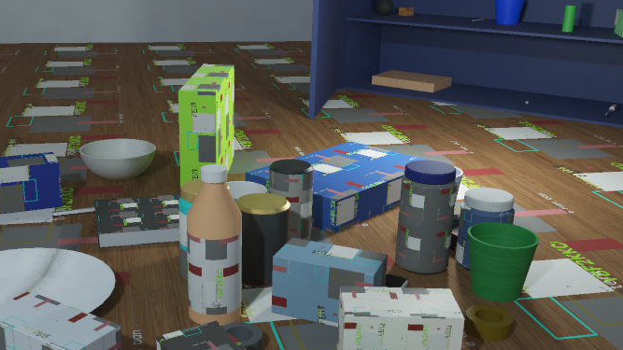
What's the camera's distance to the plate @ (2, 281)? That's 36.8 inches.
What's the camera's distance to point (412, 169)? That's 38.9 inches.
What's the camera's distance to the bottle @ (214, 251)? That's 32.6 inches.
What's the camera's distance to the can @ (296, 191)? That's 41.6 inches.
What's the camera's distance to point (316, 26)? That's 71.1 inches.
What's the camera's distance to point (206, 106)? That's 47.6 inches.
